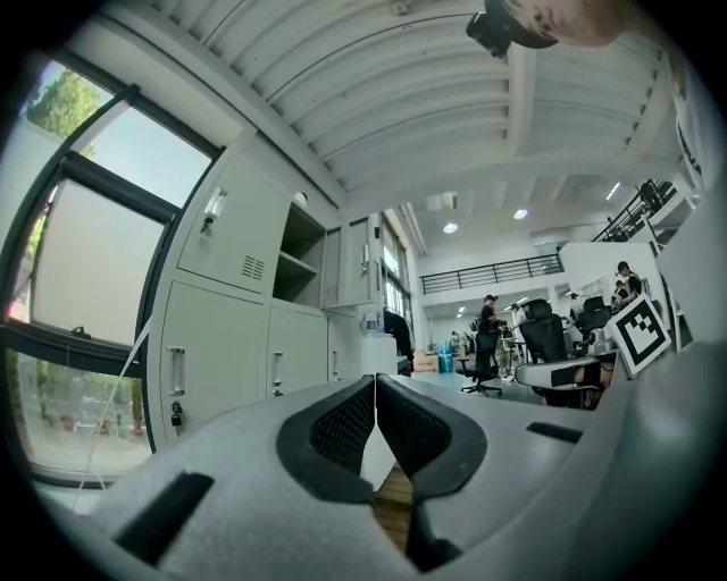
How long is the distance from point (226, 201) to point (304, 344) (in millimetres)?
554

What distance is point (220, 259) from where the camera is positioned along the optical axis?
1.247ft

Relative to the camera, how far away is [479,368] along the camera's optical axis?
2.01 m

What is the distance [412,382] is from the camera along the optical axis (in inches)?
3.78

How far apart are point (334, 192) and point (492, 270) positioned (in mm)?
6203

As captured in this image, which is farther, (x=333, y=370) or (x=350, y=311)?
(x=350, y=311)

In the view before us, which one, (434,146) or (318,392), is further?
(434,146)

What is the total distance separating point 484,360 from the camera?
203.9 cm

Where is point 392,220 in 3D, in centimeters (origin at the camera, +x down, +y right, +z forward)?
(-213.4, 74.7, 501.4)

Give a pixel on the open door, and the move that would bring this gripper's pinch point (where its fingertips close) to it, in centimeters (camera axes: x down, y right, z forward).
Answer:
(357,262), offset (-17.1, -5.4, 61.3)

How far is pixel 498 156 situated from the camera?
1125 millimetres

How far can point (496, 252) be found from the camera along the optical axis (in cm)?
533.2

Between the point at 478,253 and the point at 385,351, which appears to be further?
the point at 478,253

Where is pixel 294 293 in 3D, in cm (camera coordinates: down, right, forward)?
(1.7, -38.7, 86.5)

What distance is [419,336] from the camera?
202.78 inches

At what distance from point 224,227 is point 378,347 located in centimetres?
104.6

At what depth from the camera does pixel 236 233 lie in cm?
42.8

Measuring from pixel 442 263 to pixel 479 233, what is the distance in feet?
5.92
